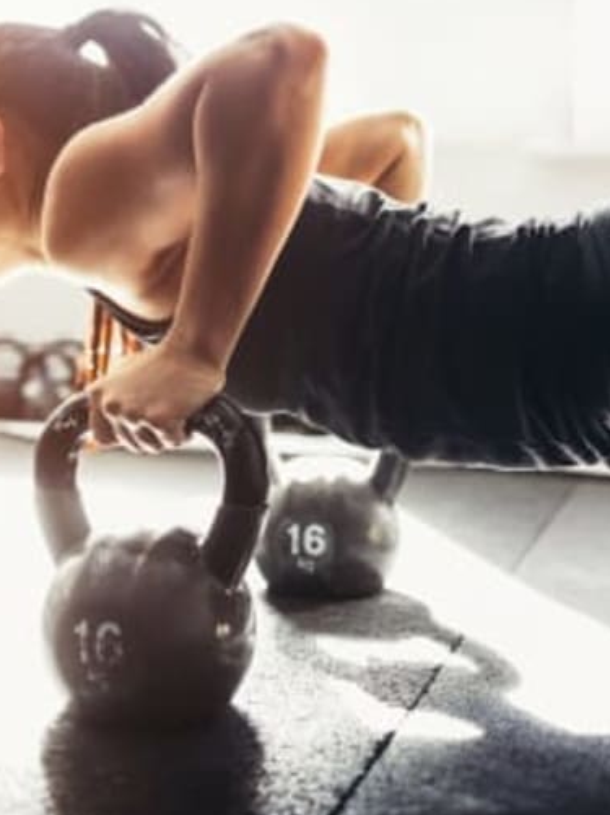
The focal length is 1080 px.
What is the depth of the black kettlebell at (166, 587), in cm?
90.0
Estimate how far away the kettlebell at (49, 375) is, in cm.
332.0
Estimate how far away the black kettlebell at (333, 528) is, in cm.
139.9
